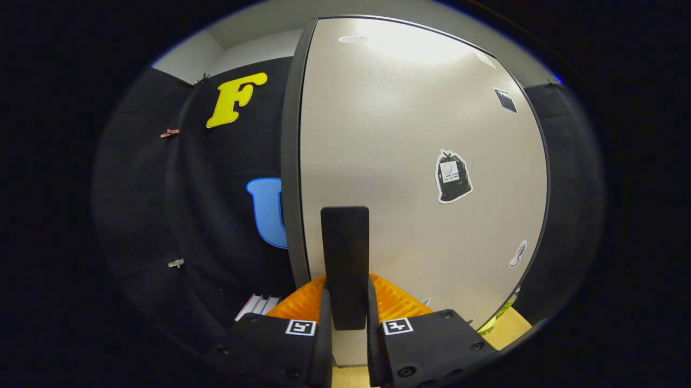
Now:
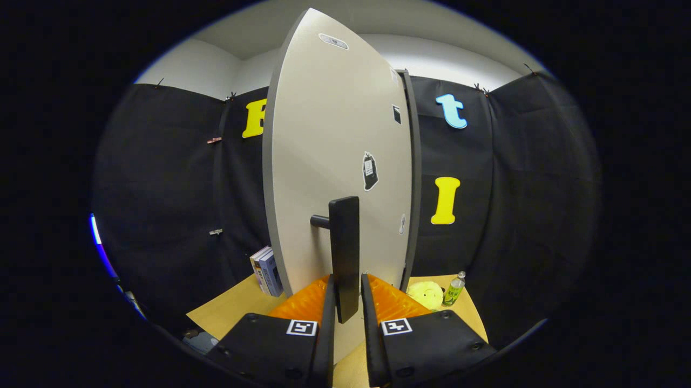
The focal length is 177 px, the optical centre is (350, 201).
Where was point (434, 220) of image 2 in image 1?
hidden
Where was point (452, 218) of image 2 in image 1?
hidden
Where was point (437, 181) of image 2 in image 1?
hidden
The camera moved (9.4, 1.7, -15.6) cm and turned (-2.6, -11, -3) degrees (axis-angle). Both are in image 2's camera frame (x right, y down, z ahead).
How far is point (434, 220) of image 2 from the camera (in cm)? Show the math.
In image 1: hidden, so can't triangulate
Depth ≈ 41.1 cm
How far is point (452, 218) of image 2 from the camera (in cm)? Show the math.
In image 1: hidden, so can't triangulate
Depth ≈ 40.5 cm
